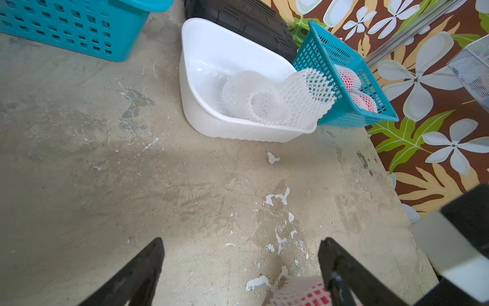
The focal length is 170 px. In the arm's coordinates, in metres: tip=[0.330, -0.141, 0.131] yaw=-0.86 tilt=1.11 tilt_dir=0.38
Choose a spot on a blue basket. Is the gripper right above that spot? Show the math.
Blue basket: at (323, 51)
Where the gripper would land: (183, 255)
Offset right in the image ~ 0.216 m
Offset up in the image ~ 0.372 m
Image right, in the arm's axes = (cos(yaw), sin(yaw)) = (cos(-0.86), sin(-0.86)) = (0.652, -0.758)
Image up, in the arm's axes = (-sin(yaw), cos(yaw)) = (0.758, 0.652)
Move = offset right * image right + offset up * image up = 0.216 * (0.652, -0.758) + 0.372 * (0.758, 0.652) = (0.423, 0.079) m
New position = tip + move = (0.330, -0.141) + (0.423, 0.079) = (0.753, -0.062) m
Length of the move = sqrt(0.423**2 + 0.079**2) = 0.430 m
Lined up (within 0.02 m)? 0.430 >= 0.02, so no
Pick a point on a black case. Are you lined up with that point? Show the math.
Black case: at (247, 17)
Where the gripper would land: (183, 255)
Offset right in the image ~ 0.033 m
Offset up in the image ~ 0.363 m
Image right, in the arm's axes = (cos(yaw), sin(yaw)) = (cos(-0.86), sin(-0.86)) = (0.652, -0.758)
Image up, in the arm's axes = (-sin(yaw), cos(yaw)) = (0.758, 0.652)
Move = offset right * image right + offset up * image up = 0.033 * (0.652, -0.758) + 0.363 * (0.758, 0.652) = (0.297, 0.212) m
New position = tip + move = (0.330, -0.141) + (0.297, 0.212) = (0.627, 0.071) m
Length of the move = sqrt(0.297**2 + 0.212**2) = 0.365 m
Lined up (within 0.02 m)? 0.365 >= 0.02, so no
